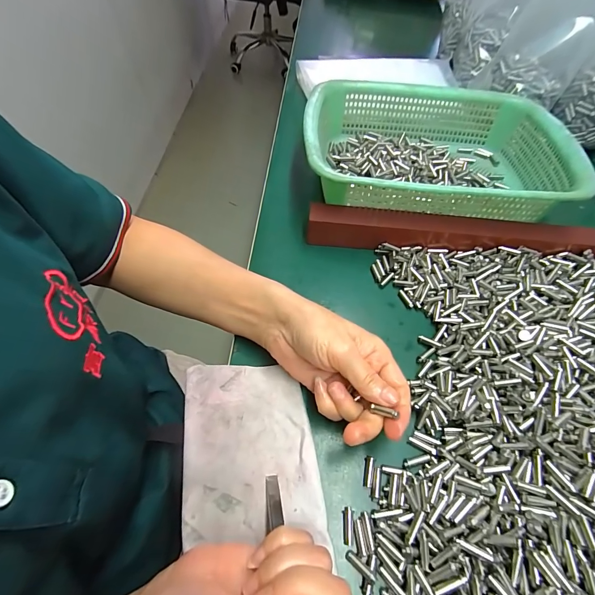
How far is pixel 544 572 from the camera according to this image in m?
0.18

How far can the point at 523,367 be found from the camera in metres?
0.26

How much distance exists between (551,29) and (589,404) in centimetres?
49.0

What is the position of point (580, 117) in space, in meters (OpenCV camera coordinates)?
(0.413, -0.262, 0.446)

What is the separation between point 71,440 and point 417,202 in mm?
332

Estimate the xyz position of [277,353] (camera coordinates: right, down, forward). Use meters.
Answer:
(-0.015, 0.044, 0.258)

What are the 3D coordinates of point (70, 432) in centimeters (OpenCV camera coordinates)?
(-12.1, 7.2, 18.7)

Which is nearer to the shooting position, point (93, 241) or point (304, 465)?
point (304, 465)

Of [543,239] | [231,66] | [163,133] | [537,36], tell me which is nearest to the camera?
[543,239]

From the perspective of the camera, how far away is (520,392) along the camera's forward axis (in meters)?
0.24

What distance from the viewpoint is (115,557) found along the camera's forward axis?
0.27 m

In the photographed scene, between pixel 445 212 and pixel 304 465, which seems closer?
pixel 304 465

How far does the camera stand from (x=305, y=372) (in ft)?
0.84

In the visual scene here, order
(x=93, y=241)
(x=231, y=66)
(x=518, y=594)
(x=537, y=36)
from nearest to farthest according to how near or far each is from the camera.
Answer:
(x=518, y=594) < (x=93, y=241) < (x=537, y=36) < (x=231, y=66)

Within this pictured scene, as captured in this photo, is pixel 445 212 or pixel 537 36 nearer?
pixel 445 212

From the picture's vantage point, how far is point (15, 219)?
0.649ft

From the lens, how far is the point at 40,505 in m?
0.16

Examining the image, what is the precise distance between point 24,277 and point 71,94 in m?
1.89

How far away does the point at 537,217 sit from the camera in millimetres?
336

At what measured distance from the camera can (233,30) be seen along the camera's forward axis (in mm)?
2187

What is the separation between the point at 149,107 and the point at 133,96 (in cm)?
9.7

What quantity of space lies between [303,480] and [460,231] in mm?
274

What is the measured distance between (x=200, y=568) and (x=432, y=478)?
0.502 ft
